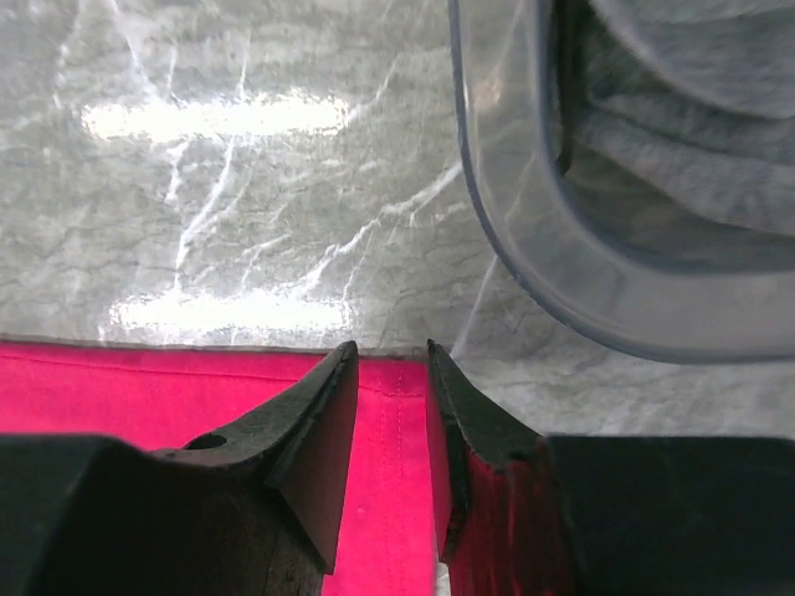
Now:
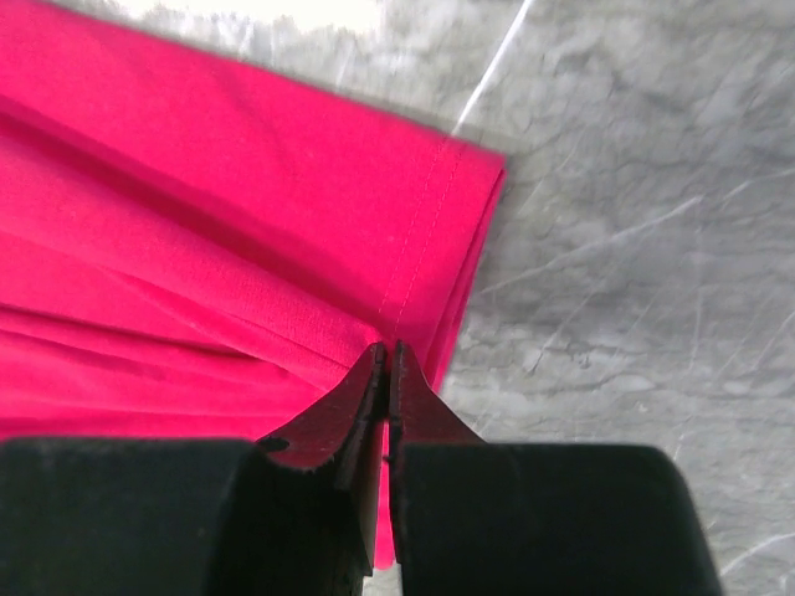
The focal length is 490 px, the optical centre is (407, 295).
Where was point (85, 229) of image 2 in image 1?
hidden
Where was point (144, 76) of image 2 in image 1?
hidden
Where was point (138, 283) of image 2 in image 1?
out of view
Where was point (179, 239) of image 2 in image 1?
hidden
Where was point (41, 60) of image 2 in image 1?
hidden
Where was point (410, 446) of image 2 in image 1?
on the gripper
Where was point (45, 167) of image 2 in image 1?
hidden
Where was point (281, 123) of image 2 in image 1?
hidden
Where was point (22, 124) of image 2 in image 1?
hidden
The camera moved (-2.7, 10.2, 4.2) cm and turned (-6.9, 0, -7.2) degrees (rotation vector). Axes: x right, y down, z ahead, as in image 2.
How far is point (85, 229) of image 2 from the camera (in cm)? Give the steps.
In image 1: hidden, so can't triangulate
Estimated depth ≈ 17.5 cm
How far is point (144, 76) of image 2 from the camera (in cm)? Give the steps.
In image 1: hidden, so can't triangulate
Estimated depth ≈ 16.4 cm
